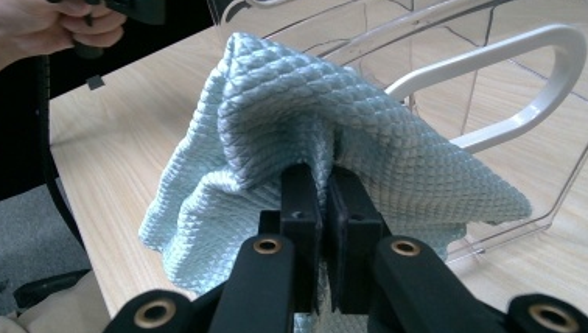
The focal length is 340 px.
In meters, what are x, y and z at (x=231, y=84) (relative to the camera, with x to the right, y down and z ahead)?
(-0.015, -0.019, 0.080)

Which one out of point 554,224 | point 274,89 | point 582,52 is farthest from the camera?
point 554,224

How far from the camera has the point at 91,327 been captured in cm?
29.4

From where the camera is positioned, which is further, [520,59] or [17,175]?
[17,175]

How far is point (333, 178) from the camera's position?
0.092 metres

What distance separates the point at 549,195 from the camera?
219 millimetres

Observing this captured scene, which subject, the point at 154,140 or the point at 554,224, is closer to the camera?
the point at 554,224

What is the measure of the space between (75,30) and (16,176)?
99.9 cm

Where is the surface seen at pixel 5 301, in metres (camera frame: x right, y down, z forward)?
(-0.888, 0.414, 1.004)

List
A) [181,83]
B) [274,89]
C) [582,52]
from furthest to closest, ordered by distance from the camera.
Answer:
[181,83], [582,52], [274,89]

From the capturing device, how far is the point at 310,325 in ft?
0.262

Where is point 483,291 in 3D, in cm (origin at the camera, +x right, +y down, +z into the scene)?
(10.0, 6.7, 18.2)

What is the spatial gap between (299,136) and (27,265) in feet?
4.550

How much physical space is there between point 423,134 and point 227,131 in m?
0.051

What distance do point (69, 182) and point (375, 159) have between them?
1.080 ft

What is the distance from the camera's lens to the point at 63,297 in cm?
33.7

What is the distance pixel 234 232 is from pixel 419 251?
0.210ft

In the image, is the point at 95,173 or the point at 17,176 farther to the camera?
the point at 17,176

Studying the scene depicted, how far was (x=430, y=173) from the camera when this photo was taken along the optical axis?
0.309 feet

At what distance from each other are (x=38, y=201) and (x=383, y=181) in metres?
1.649

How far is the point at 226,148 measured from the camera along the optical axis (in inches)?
3.52

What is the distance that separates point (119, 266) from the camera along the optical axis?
235mm

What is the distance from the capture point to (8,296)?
101.6 centimetres
